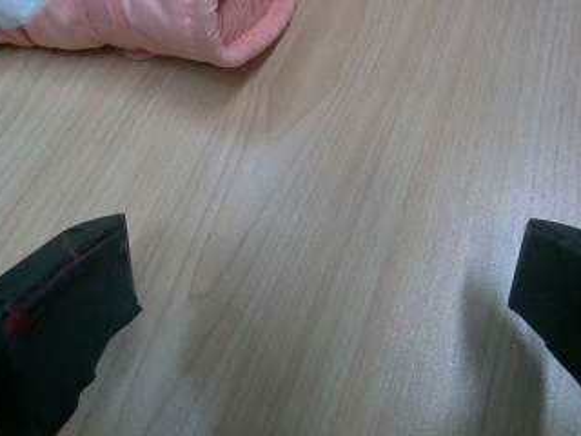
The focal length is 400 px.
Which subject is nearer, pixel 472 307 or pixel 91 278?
pixel 91 278

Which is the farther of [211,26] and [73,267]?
[211,26]

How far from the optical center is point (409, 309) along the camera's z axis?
0.342 ft

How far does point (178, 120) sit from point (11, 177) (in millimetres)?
66

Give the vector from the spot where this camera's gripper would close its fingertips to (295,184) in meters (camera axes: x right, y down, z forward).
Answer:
(-0.007, -0.018, 0.012)

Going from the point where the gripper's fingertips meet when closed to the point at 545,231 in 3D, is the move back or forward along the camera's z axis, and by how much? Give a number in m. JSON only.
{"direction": "back", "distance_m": 0.038}

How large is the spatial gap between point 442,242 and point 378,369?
0.129 feet

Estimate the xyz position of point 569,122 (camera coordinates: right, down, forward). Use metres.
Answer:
(0.087, -0.030, 0.123)

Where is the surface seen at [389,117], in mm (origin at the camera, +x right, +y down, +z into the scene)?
(33, -34, 133)

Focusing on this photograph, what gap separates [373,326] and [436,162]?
0.055 meters

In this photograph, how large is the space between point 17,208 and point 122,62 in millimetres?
73

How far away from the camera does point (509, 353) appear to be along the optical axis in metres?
0.097

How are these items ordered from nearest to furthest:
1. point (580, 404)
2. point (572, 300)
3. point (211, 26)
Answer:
1. point (572, 300)
2. point (580, 404)
3. point (211, 26)

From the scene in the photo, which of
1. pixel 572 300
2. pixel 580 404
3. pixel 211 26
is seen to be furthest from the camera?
pixel 211 26

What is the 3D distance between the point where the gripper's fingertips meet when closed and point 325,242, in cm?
0.3

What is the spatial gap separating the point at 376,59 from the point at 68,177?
0.395 ft

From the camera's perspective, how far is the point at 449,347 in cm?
9.9

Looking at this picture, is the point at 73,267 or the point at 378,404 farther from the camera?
the point at 378,404

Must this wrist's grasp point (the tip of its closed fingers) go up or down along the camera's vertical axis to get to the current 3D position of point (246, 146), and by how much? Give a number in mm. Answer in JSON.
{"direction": "up", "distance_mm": 32}

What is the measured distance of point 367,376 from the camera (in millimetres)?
98

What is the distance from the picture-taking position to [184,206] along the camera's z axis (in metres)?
0.128

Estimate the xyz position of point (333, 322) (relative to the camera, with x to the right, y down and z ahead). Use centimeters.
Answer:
(1.1, 2.8, 10.5)

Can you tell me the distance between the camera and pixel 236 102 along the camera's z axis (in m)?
0.145

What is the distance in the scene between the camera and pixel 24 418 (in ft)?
0.198

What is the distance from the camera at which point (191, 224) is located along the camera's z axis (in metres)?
0.124

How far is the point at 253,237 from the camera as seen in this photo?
4.71 inches
